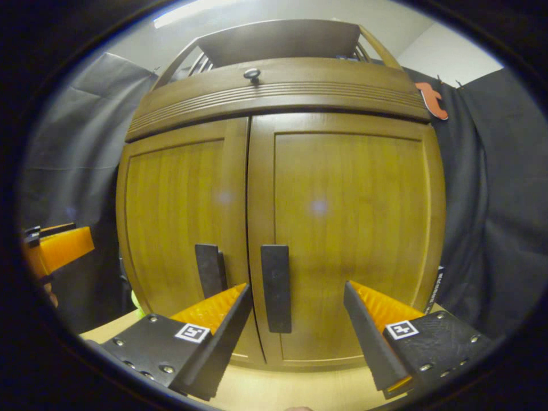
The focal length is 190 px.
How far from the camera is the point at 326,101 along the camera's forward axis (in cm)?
20.5

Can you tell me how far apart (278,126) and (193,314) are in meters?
0.24

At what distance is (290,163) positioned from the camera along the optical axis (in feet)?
0.69

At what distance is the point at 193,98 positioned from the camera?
239 millimetres

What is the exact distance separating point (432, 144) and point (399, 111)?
0.247 feet

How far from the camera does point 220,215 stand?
0.22m

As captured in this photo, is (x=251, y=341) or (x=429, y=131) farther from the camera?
(x=251, y=341)

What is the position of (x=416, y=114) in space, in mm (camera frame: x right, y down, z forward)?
(210, -163, 182)

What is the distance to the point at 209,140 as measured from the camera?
0.23 metres

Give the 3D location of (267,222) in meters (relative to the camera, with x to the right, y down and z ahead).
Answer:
(-0.008, 0.023, 0.215)

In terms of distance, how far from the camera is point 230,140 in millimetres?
225

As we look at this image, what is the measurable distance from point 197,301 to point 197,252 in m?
0.12

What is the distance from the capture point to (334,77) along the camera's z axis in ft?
0.68

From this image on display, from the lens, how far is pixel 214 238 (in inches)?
8.85

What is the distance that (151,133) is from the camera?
9.97 inches

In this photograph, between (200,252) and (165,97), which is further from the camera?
(165,97)

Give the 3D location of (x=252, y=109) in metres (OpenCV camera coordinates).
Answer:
(-0.034, -0.151, 0.221)

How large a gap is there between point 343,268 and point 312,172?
13.8 centimetres

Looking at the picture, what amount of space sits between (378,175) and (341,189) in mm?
53

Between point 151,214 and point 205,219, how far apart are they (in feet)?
0.35
